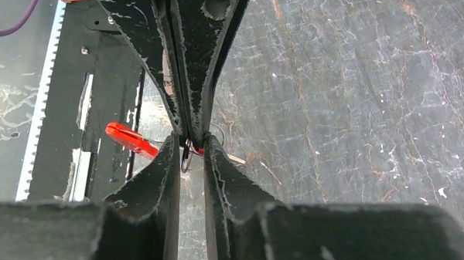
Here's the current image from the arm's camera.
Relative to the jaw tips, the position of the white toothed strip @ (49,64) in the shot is higher.
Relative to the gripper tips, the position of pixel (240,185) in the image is lower.
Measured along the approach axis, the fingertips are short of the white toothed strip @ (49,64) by 0.227 metres.
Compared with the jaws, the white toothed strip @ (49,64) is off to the left.
